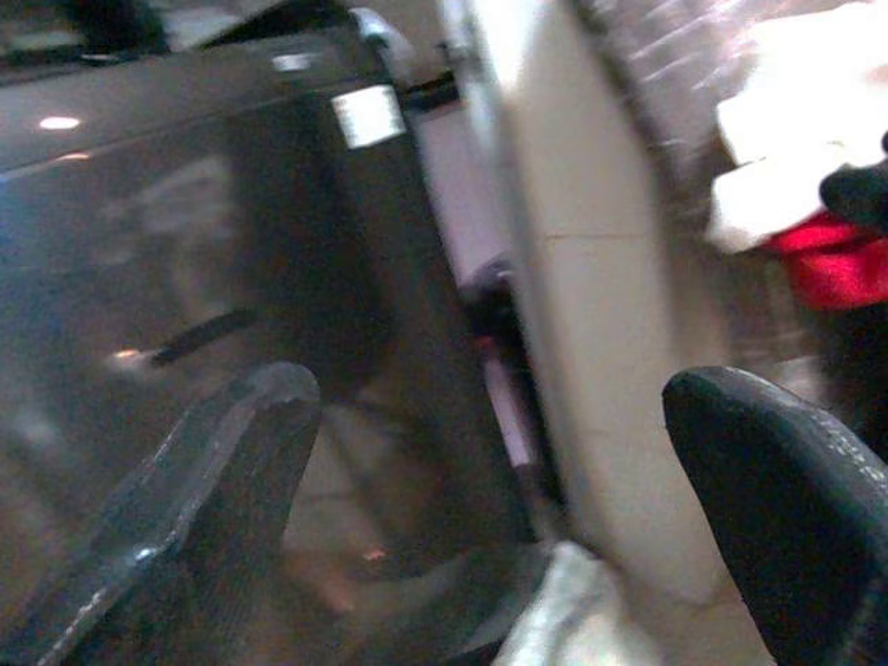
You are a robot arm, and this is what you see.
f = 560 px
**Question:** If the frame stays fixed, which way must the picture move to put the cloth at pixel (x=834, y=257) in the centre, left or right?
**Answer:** left

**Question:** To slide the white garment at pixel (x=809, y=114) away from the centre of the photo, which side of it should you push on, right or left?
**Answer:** left

